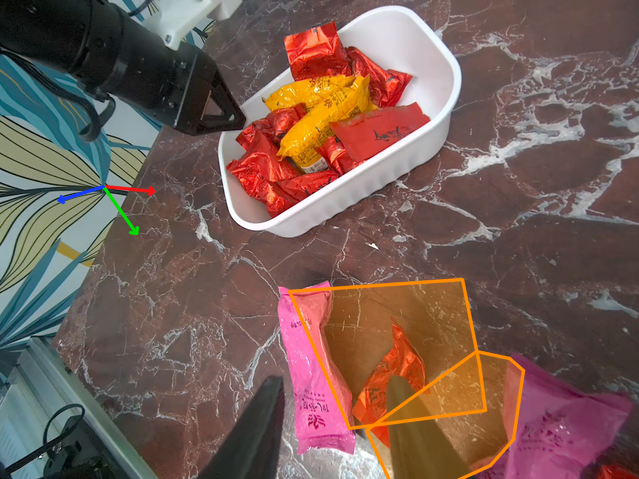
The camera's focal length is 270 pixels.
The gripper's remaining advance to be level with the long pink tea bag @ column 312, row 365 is 9.8 cm.
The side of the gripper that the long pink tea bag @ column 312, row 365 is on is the left.
